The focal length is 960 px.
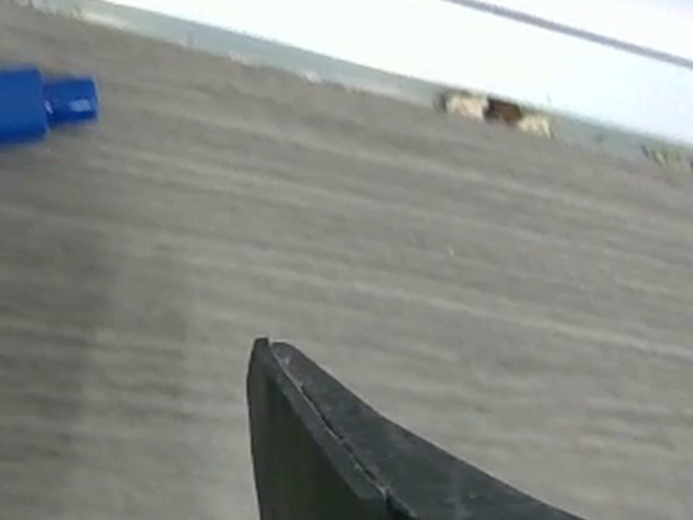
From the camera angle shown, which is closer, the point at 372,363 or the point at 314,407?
the point at 314,407

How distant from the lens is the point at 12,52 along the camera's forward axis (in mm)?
176

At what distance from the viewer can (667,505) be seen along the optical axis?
232 mm

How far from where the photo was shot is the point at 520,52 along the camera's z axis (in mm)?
231

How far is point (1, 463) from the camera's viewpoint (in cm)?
16.8

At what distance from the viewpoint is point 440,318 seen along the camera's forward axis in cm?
21.1

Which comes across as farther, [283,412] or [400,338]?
[400,338]

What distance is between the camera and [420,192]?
211mm

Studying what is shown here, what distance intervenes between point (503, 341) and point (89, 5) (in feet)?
0.37

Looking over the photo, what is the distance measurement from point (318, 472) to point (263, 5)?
0.446 feet

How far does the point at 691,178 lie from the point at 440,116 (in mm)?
64

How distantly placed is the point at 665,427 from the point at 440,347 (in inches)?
2.25

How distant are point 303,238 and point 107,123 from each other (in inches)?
1.81

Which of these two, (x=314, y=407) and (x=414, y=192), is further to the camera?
(x=414, y=192)

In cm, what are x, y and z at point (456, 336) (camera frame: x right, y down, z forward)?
(2.2, 1.6, 21.2)

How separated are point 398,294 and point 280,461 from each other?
0.10 m

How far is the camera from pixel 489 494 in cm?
9.0

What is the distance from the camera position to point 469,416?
212 mm

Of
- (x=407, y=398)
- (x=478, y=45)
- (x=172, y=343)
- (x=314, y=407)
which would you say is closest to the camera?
(x=314, y=407)

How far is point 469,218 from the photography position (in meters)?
0.22

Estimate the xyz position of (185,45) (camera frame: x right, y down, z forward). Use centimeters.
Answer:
(-3.2, -4.3, 19.1)

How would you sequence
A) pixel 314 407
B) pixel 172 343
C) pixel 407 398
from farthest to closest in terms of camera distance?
pixel 407 398 > pixel 172 343 > pixel 314 407

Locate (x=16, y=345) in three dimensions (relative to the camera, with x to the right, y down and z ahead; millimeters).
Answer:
(-61, 16, 171)
